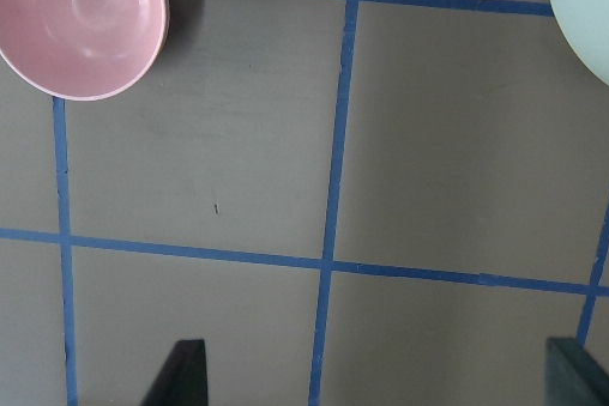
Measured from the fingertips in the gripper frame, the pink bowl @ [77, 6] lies 8.3 inches to the left, 5.6 inches up and 11.5 inches forward.
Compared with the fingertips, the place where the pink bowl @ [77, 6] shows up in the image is higher.
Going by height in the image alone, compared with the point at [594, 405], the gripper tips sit higher.
